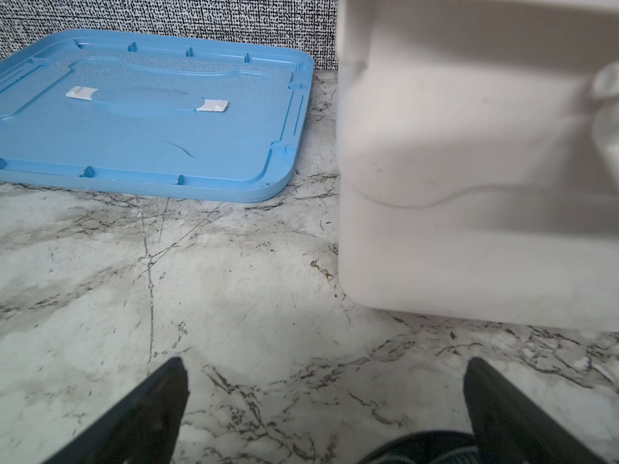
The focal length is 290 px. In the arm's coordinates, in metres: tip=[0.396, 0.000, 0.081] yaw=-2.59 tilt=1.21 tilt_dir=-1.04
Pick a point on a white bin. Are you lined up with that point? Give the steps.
White bin: pixel (505, 188)
Going straight down, the gripper lands at: (317, 416)
Error right in the image ≈ 0.051 m
Error up in the image ≈ 0.034 m
Image right, in the arm's axes = (cos(yaw), sin(yaw)) = (cos(-2.59), sin(-2.59)) = (-0.852, -0.524)
Image up, in the arm's axes = (-sin(yaw), cos(yaw)) = (0.524, -0.852)
Move = error right · image right + error up · image up = 0.051 · (-0.852, -0.524) + 0.034 · (0.524, -0.852) = (-0.026, -0.056) m
Target = tip + move = (0.396, 0.000) + (-0.026, -0.056) = (0.370, -0.056) m
Length of the move = √((-0.026)² + (-0.056)²) = 0.062 m
Lined up (within 0.02 m)? 0.062 ≥ 0.02, so no
